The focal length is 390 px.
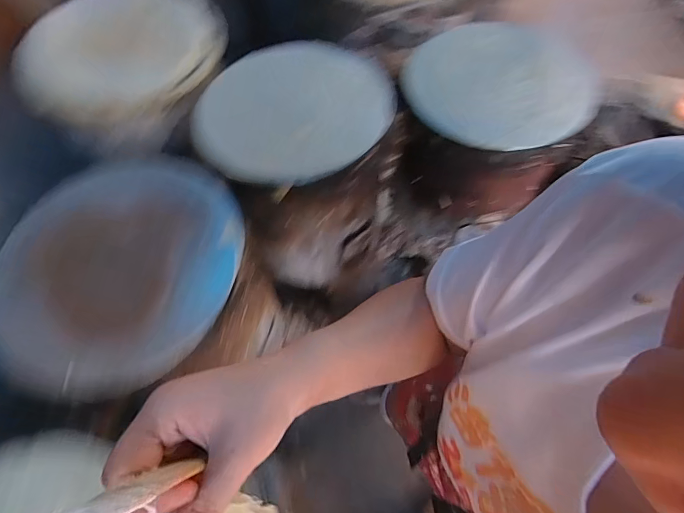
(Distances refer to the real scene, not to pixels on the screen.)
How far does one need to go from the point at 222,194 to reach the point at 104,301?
9.59 inches

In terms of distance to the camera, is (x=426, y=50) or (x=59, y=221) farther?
(x=426, y=50)

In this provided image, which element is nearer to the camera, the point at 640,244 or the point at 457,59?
the point at 640,244

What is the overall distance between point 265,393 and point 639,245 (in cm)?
20.9

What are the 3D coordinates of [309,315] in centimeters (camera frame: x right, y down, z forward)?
(-13.0, 23.8, 155.4)

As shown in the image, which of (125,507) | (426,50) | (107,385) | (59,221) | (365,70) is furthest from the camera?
(426,50)

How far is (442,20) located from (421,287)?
2.048m

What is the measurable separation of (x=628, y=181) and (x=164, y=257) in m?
0.612

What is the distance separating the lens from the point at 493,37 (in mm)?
876

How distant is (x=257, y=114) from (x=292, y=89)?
3.33 inches

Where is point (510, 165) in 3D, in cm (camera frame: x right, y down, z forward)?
(34.4, -18.7, 78.5)

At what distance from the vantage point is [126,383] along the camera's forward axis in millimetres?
520

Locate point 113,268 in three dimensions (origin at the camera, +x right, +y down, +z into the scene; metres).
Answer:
(-0.360, 0.020, 0.606)

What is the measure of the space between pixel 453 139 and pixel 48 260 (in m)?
0.732

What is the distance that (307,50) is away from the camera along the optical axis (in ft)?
2.711

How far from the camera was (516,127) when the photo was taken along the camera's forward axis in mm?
766

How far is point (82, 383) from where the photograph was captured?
517mm

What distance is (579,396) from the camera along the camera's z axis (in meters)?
0.213

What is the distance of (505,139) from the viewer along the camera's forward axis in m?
0.754

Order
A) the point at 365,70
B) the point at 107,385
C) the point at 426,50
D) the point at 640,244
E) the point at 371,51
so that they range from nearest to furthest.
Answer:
the point at 640,244
the point at 107,385
the point at 365,70
the point at 426,50
the point at 371,51

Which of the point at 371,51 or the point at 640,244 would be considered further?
the point at 371,51

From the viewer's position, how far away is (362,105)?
2.514ft

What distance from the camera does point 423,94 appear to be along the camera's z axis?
81.3 cm
